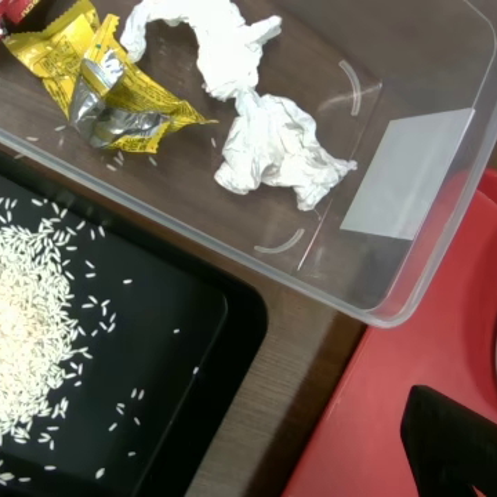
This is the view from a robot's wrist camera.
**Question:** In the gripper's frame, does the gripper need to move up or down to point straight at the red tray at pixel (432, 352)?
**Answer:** down

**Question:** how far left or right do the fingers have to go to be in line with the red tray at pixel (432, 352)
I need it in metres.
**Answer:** 0.192 m to the right

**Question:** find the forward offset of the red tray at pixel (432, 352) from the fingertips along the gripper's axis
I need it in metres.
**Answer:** 0.211 m

